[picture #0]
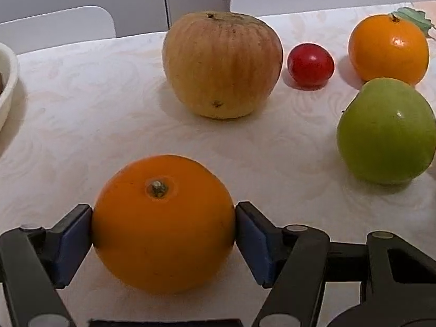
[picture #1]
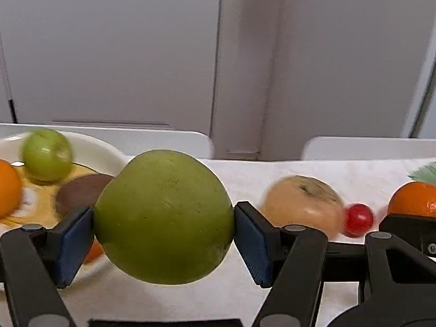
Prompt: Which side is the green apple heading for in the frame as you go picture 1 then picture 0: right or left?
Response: right

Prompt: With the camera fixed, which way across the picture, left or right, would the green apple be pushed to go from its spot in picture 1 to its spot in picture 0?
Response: right

